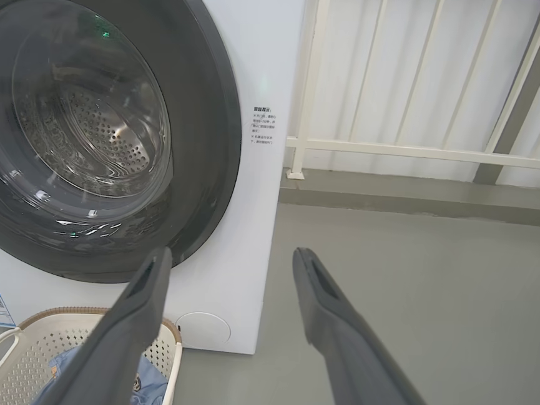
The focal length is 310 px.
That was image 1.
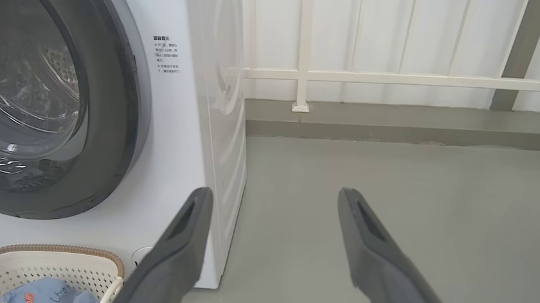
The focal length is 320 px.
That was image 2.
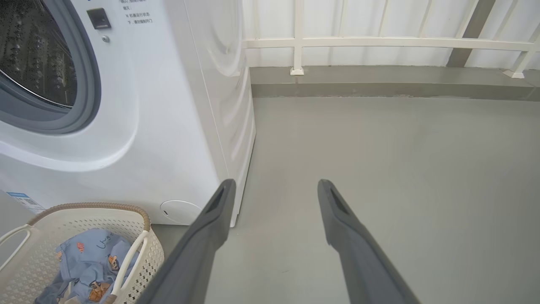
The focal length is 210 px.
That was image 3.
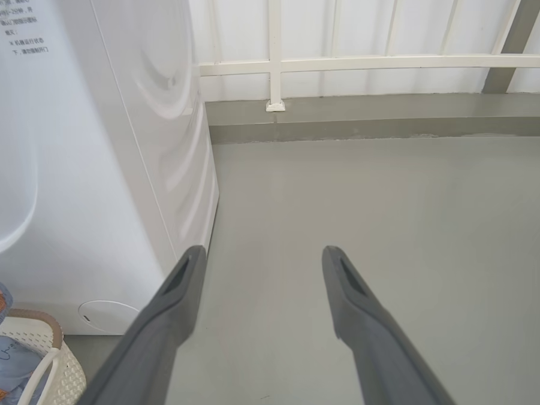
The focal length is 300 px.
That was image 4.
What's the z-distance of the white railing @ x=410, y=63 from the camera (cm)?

97.2

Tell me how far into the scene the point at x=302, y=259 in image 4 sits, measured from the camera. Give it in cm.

61.2

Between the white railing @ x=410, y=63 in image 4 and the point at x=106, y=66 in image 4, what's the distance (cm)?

99.8

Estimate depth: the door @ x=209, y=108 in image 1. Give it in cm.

33.7

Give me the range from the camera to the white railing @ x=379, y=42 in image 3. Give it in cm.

91.7

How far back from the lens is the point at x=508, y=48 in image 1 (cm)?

120.9

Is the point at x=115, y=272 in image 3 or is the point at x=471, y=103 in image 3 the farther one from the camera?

point at x=471, y=103 in image 3

